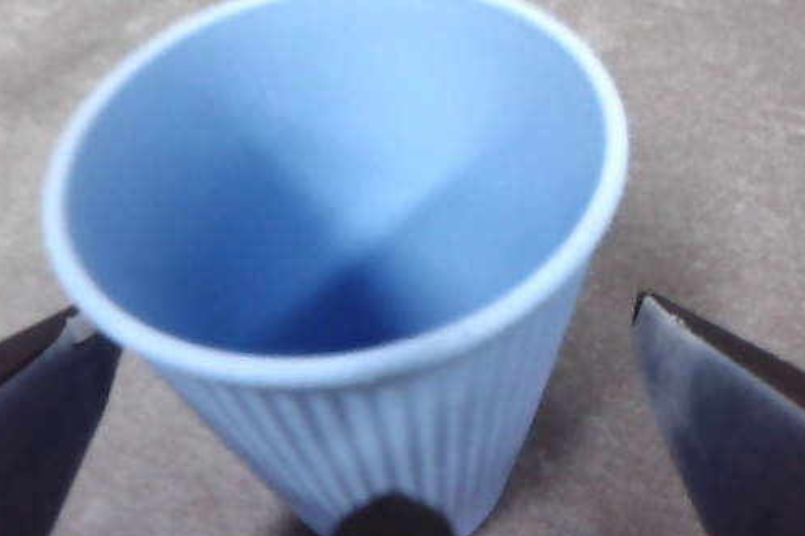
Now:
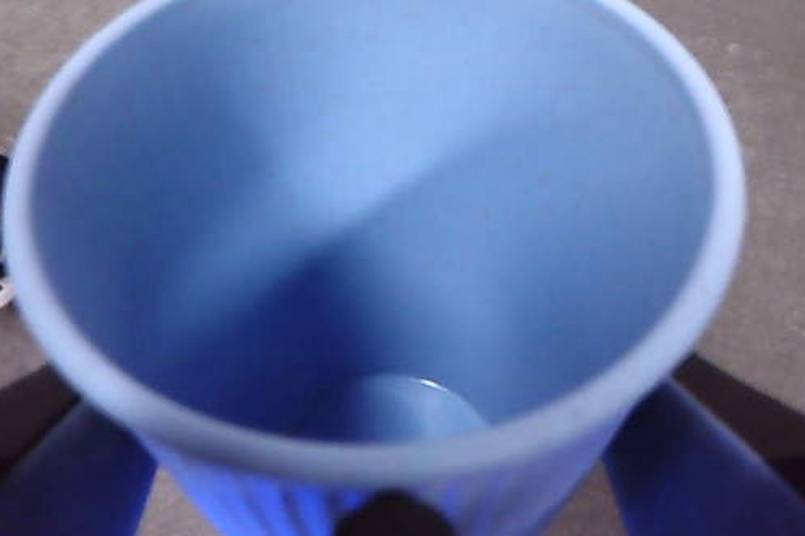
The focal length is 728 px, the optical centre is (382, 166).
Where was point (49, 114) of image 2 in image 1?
moved
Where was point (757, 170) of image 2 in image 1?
out of view
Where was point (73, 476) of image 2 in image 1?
on the gripper
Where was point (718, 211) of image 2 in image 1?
moved
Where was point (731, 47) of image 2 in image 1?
out of view
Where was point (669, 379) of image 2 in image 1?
on the gripper
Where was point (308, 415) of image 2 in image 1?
out of view
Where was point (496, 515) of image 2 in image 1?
on the gripper
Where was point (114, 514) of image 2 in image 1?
on the gripper
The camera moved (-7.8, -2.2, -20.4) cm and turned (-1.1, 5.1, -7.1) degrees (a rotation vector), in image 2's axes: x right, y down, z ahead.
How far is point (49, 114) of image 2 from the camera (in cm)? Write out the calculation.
Match in image 1: it moved, so can't triangulate
Estimated depth ≈ 8.1 cm
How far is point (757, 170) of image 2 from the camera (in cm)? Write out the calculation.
Match in image 1: out of view, so can't triangulate
Estimated depth ≈ 47.5 cm
